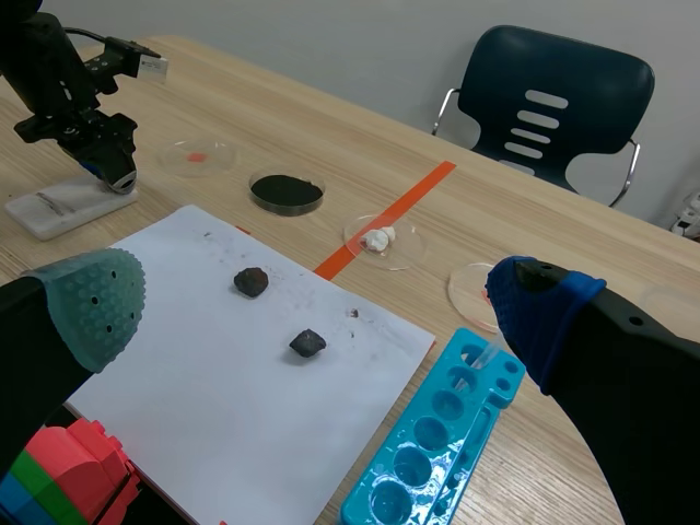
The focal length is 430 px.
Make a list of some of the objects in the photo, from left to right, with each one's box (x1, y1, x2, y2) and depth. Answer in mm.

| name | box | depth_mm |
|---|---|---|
| white rectangular device | [5, 174, 138, 241] | 408 |
| white paper sheet | [70, 207, 434, 525] | 321 |
| clear petri dish | [160, 138, 235, 177] | 543 |
| red plastic block | [187, 152, 208, 163] | 540 |
| dark rock | [233, 268, 269, 299] | 378 |
| clear petri dish | [249, 166, 326, 217] | 508 |
| dark rock | [290, 329, 326, 358] | 335 |
| orange tape strip | [315, 161, 456, 280] | 428 |
| blue plastic tube rack | [339, 328, 525, 525] | 225 |
| clear petri dish | [343, 213, 427, 270] | 467 |
| white rock | [361, 230, 389, 253] | 451 |
| dark blue chair | [432, 26, 654, 206] | 1125 |
| clear petri dish | [447, 262, 498, 334] | 433 |

